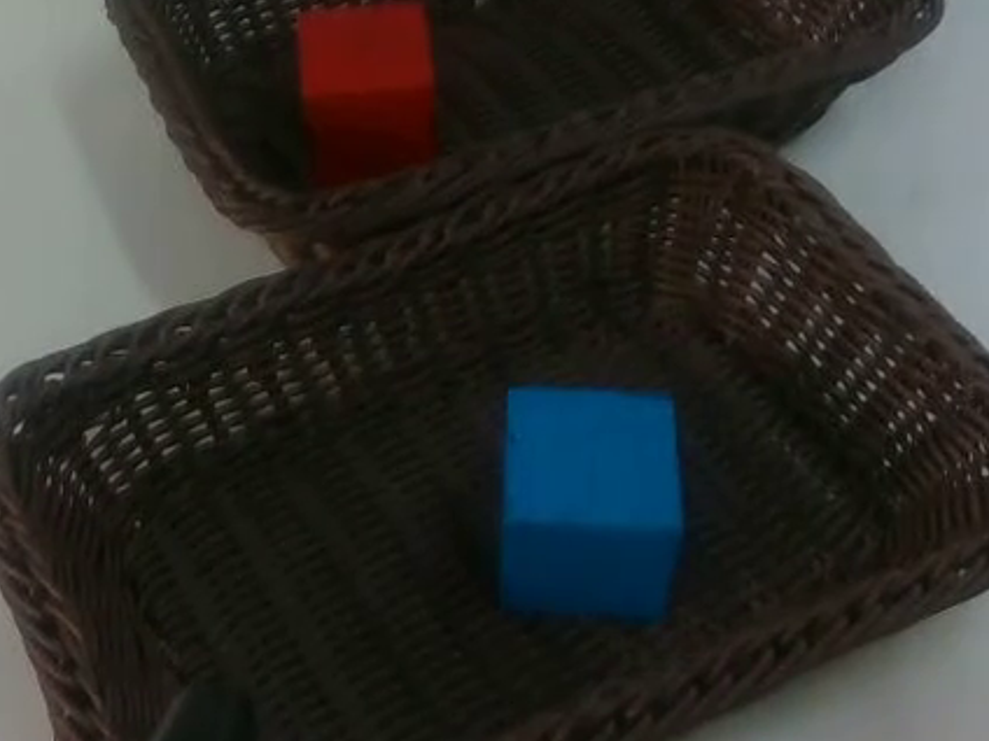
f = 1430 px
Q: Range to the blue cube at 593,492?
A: The distance from the camera to the blue cube at 593,492 comes out to 40.8 centimetres.
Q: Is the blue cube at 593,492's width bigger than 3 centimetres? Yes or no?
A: Yes
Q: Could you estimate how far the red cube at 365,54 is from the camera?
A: The red cube at 365,54 has a depth from the camera of 53.6 centimetres.
